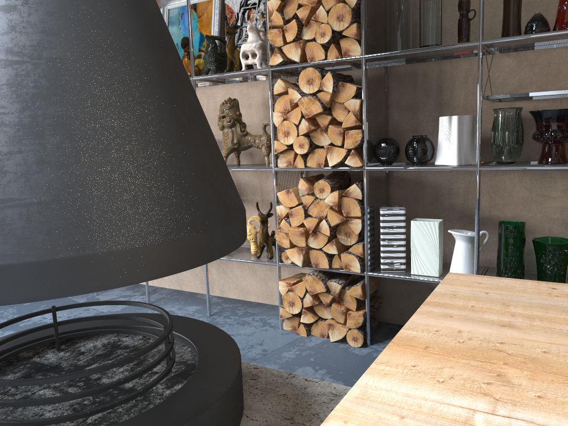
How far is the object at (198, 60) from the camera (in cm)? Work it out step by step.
Endpoints: (185, 36), (189, 76)
Actual size ≈ 26.5 cm
Apparent size = √((189 - 185)² + (76 - 36)²) = 40 px
Focal length ≈ 490 px
Distance from the camera = focal length · actual size / apparent size = 490 · 26.5 / 40 = 324.6 cm
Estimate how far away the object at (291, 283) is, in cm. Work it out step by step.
Endpoints: (279, 291), (306, 273)
Actual size ≈ 20.0 cm
Apparent size = √((306 - 279)² + (291 - 273)²) = 32 px
Distance from the camera = focal length · actual size / apparent size = 490 · 20.0 / 32 = 306.2 cm
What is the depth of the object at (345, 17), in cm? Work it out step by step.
Endpoints: (328, 15), (359, 15)
Actual size ≈ 17.1 cm
Apparent size = 359 - 328 = 31 px
Distance from the camera = focal length · actual size / apparent size = 490 · 17.1 / 31 = 270.3 cm
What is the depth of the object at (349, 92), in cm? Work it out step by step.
Endpoints: (332, 97), (362, 97)
Actual size ≈ 16.3 cm
Apparent size = 362 - 332 = 30 px
Distance from the camera = focal length · actual size / apparent size = 490 · 16.3 / 30 = 266.2 cm
